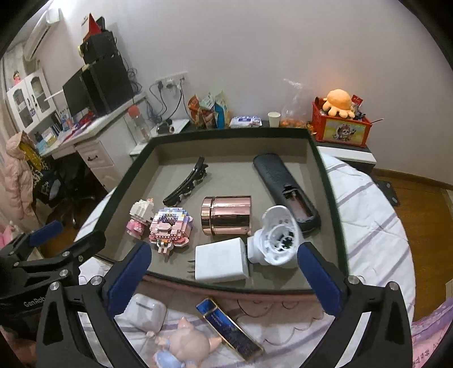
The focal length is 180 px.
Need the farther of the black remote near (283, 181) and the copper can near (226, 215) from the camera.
black remote
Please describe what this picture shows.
A dark-rimmed tray holding several small objects rests on a patterned white cloth in a cluttered room, with black gripper parts visible at the lower left and right edges.
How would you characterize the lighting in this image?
Bright and fairly even
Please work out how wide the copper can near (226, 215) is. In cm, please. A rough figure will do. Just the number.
5
